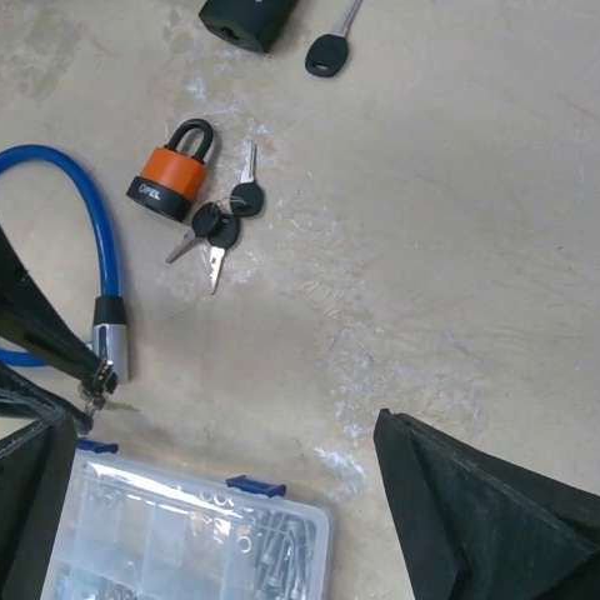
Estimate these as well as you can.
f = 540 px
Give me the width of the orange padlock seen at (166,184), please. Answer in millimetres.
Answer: approx. 41 millimetres
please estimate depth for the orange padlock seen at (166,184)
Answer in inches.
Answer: approx. 14.5 inches
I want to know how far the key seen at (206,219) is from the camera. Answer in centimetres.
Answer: approx. 36.5 centimetres
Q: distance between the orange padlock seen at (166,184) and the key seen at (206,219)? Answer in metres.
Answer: approx. 0.037 metres
